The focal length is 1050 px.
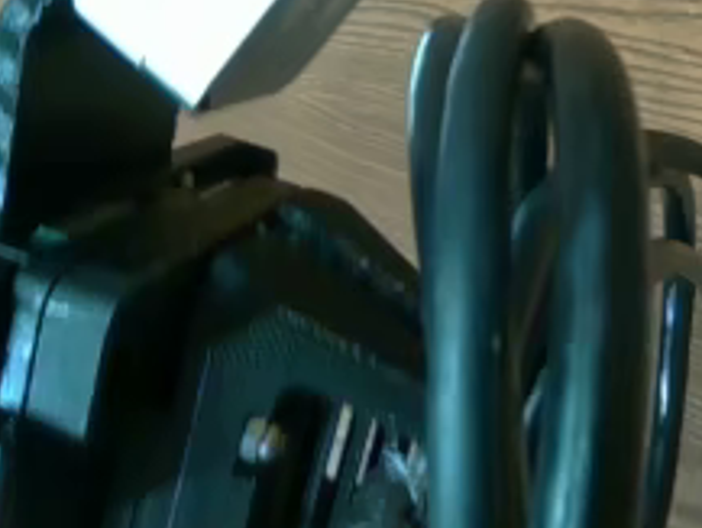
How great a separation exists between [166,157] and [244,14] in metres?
0.049

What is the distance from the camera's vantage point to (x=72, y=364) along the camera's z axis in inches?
5.31

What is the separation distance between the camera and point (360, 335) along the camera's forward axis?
15.4cm

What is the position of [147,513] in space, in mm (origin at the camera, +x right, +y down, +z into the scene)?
(-28, 35, 159)

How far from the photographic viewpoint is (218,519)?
0.159 meters

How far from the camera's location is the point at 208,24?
0.451ft

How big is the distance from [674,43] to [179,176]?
0.281 m

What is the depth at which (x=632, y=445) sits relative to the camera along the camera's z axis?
69 mm

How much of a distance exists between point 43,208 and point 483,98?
0.092 meters

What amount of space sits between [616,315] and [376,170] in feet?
1.669

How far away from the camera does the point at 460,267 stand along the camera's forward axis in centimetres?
7.5

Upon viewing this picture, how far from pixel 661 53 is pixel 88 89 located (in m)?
0.307

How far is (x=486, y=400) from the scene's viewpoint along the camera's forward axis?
0.236 ft

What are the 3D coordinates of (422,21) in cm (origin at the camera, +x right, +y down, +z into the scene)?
(3.9, -13.2, 56.1)

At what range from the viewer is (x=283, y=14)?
0.140m

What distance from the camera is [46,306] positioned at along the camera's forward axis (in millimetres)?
135

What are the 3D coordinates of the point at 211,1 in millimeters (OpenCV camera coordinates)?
(-18, -34, 137)

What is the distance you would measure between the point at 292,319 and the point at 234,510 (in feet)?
0.099
